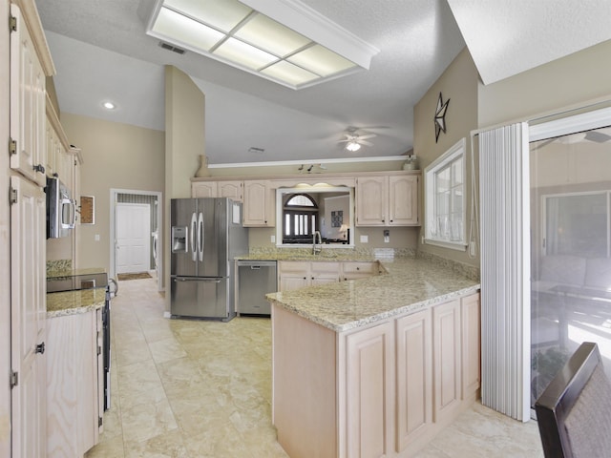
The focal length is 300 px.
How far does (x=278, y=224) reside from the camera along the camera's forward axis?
4715 millimetres

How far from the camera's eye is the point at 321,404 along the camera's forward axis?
1.38 meters

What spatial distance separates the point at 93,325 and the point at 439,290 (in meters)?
2.02

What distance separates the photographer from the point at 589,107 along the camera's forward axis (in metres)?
1.64

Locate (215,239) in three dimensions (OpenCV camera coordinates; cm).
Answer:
(-120, 15, 399)

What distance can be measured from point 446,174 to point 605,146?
157 centimetres

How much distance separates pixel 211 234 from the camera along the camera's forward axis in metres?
3.99

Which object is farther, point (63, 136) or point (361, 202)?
point (361, 202)

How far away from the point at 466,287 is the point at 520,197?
2.19ft

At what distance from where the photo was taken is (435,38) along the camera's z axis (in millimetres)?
2592

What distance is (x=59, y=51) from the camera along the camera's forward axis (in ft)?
12.9

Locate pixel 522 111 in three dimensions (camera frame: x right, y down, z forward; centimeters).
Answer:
(142, -77, 196)

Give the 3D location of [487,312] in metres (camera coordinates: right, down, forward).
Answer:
(1.25, 0.58, 2.06)

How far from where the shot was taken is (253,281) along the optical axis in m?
4.16

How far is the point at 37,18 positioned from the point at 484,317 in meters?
2.83

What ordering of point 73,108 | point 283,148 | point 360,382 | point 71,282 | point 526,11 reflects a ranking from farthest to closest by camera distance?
point 283,148 > point 73,108 > point 71,282 > point 526,11 > point 360,382

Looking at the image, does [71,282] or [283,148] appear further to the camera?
[283,148]

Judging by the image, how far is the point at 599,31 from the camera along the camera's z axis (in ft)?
5.18

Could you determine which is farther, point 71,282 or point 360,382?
point 71,282

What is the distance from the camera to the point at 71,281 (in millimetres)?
2373

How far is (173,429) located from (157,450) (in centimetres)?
18

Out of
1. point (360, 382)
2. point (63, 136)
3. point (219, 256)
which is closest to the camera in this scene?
point (360, 382)

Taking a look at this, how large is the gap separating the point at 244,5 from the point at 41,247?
2235mm
